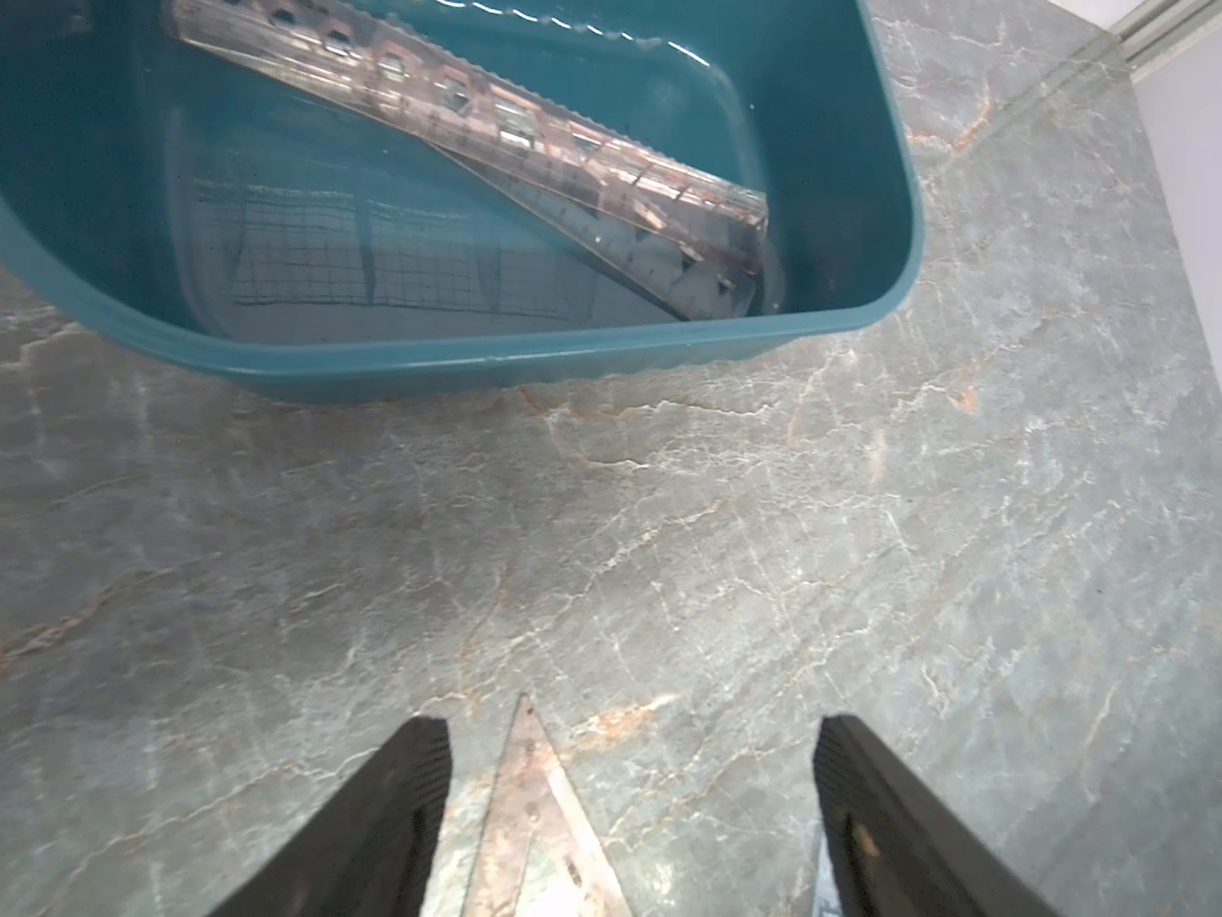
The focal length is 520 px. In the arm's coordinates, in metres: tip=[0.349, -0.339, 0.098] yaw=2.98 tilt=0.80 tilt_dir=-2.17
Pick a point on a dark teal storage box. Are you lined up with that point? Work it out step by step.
Dark teal storage box: pixel (59, 119)
Where the gripper would land if lowered straight down: (523, 676)
Offset right in the image ~ -0.122 m
Offset up in the image ~ 0.126 m
Image right, in the arm's axes = (cos(yaw), sin(yaw)) = (cos(2.98), sin(2.98)) = (-0.987, 0.161)
Image up, in the arm's axes = (-sin(yaw), cos(yaw)) = (-0.161, -0.987)
Move = offset right * image right + offset up * image up = -0.122 * (-0.987, 0.161) + 0.126 * (-0.161, -0.987) = (0.100, -0.144) m
Target = tip + move = (0.349, -0.339) + (0.100, -0.144) = (0.449, -0.483) m
Distance to move = sqrt(0.100**2 + (-0.144)**2) = 0.175 m
Lined up (within 0.02 m)? 0.175 >= 0.02, so no
